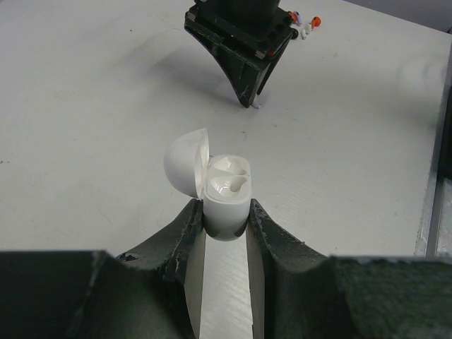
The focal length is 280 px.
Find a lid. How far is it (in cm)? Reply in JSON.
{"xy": [186, 160], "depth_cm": 11.4}
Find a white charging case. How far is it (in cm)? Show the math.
Pixel: (219, 180)
Opposite edges: (183, 136), (246, 222)
Apparent size = √((246 - 183)² + (222 - 136)²) = 107 px
Real size ≈ 4.7 cm
Distance = focal length × real size / apparent size = 280 × 4.7 / 107 = 12.3 cm
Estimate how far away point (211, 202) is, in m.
0.113
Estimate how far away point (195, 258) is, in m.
0.101
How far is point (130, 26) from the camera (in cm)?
44.9
